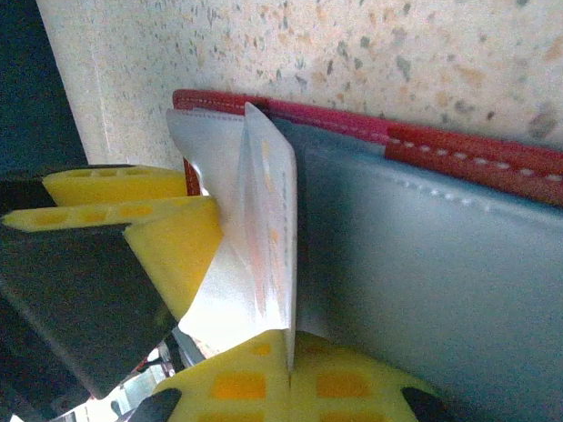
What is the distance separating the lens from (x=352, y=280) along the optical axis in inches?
3.03

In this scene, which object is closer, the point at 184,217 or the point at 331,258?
the point at 331,258

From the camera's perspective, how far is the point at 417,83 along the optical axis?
5.9 centimetres

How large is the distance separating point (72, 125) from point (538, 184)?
70.4cm

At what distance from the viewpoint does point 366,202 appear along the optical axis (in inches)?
2.64

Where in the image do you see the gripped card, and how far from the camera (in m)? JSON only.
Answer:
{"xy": [270, 223], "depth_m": 0.088}

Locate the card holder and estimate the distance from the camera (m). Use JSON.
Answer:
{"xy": [467, 150], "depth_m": 0.053}

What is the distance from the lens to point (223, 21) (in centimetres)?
10.4

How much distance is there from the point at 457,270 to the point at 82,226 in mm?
93

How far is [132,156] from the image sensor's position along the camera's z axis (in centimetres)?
26.9

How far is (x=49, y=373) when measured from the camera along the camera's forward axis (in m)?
0.111

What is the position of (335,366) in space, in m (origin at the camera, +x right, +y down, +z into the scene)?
(0.011, 0.032, 0.071)

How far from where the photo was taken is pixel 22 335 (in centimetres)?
9.9

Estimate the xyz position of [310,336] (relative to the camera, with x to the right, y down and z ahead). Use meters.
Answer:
(0.007, 0.030, 0.084)

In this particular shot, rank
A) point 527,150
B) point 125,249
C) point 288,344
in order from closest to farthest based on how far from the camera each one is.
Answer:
point 527,150, point 288,344, point 125,249

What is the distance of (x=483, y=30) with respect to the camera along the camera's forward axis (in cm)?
4.8

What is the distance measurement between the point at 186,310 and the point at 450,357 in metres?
0.086

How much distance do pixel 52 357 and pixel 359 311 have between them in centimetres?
9.5

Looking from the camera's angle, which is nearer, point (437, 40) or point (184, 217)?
point (437, 40)
